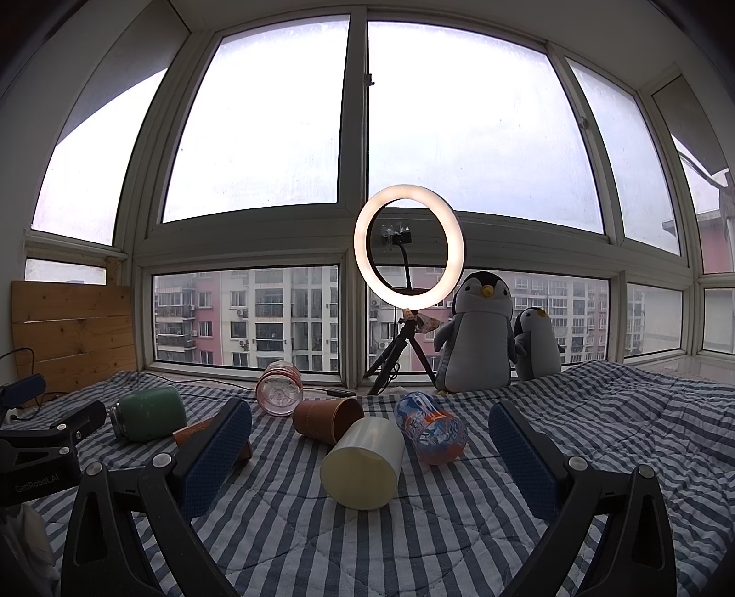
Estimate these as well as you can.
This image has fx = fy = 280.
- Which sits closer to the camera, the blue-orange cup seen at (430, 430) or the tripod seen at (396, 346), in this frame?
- the blue-orange cup
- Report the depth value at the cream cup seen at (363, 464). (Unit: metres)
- around 0.230 m
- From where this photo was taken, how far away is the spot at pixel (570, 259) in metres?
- around 0.670 m
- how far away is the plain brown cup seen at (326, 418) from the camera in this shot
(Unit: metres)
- around 0.345 m
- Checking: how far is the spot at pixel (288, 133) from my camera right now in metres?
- around 0.681 m
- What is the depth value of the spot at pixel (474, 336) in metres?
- around 0.611 m
